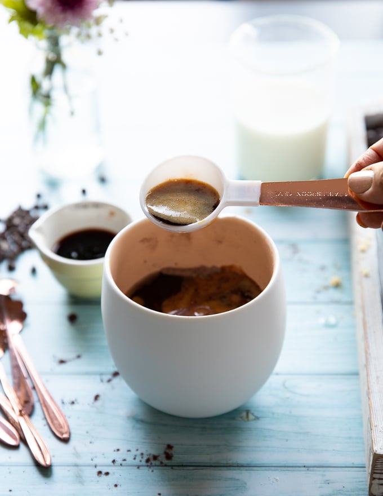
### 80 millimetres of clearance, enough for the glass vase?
yes

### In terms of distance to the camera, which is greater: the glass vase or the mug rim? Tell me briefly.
The glass vase is deeper.

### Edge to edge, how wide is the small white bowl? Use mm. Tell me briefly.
Around 56 millimetres across.

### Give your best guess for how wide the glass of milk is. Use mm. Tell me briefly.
It measures about 70 millimetres.

